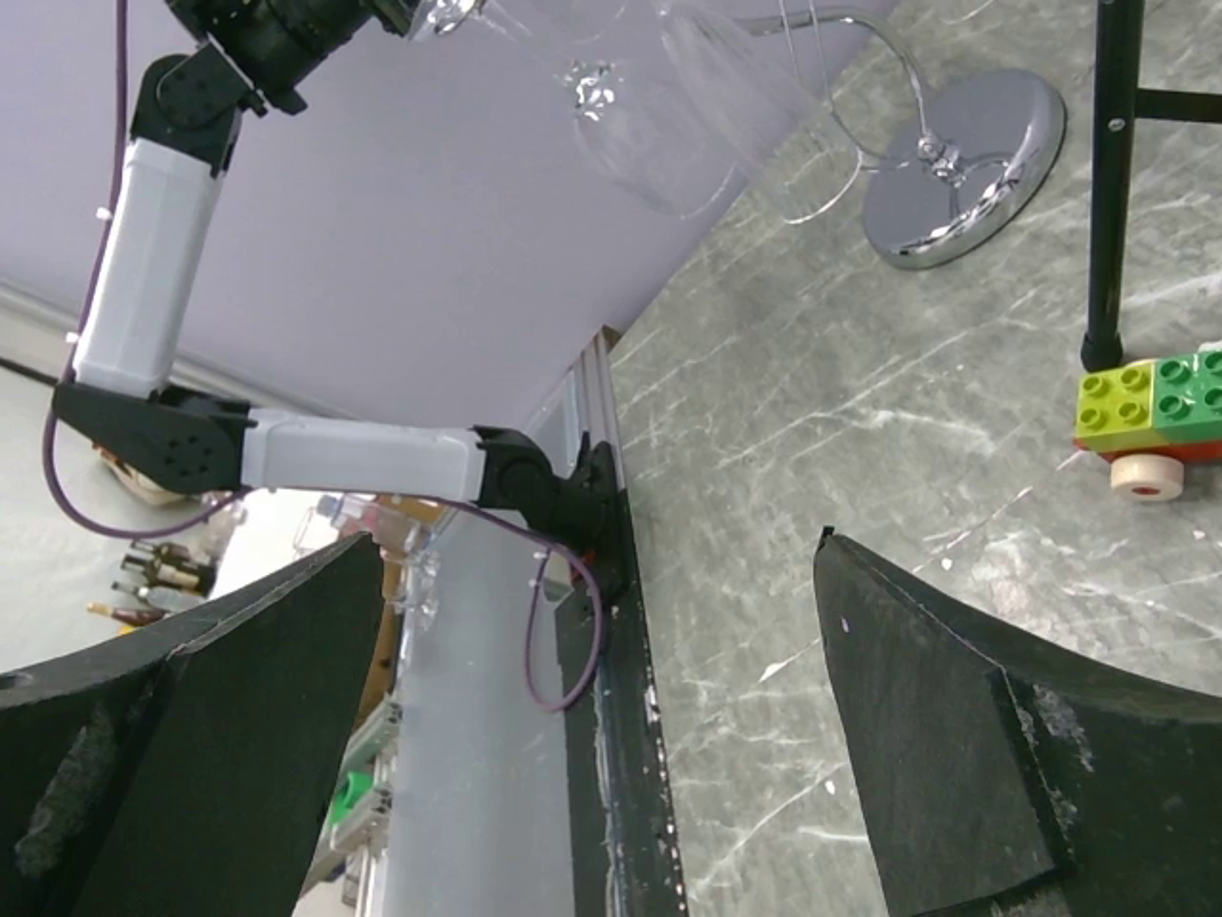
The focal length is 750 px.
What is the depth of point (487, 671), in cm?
83.9
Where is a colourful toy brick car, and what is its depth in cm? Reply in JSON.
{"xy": [1152, 411], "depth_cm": 31.3}
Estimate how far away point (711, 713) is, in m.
0.527
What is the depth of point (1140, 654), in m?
0.323
